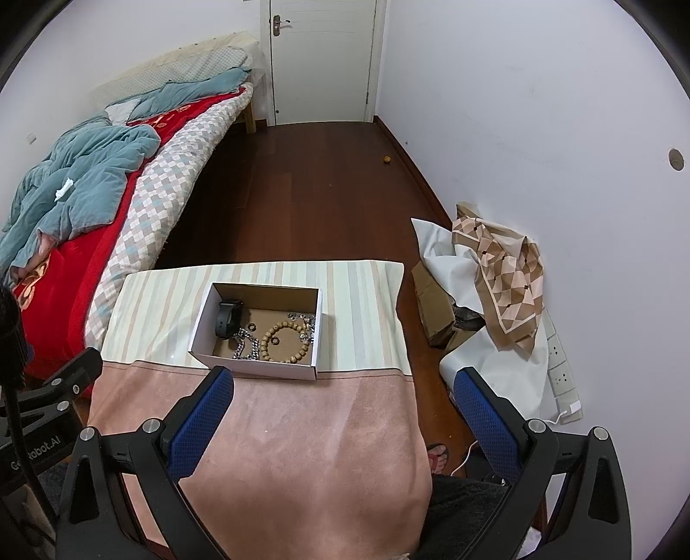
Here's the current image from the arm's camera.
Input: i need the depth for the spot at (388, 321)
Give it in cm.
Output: 44.8 centimeters
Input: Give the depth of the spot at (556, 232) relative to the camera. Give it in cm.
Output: 54.9 centimeters
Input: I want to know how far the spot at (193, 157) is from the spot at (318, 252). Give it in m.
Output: 0.651 meters
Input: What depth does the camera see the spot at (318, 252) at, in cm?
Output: 111.1 centimeters
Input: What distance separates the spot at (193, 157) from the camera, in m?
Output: 0.773 meters
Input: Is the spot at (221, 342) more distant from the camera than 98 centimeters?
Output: No
